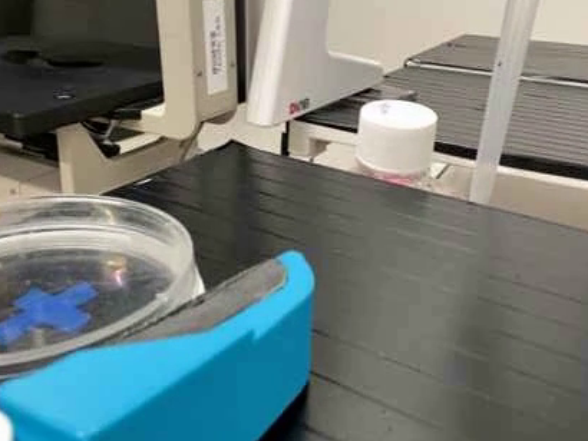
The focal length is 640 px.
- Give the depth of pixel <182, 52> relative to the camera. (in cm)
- About 35.4 cm.
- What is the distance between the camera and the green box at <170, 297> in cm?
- This photo doesn't show any green box.
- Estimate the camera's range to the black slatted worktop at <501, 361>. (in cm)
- The depth is 18.0 cm.
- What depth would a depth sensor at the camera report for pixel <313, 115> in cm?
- 43.0 cm from the camera.
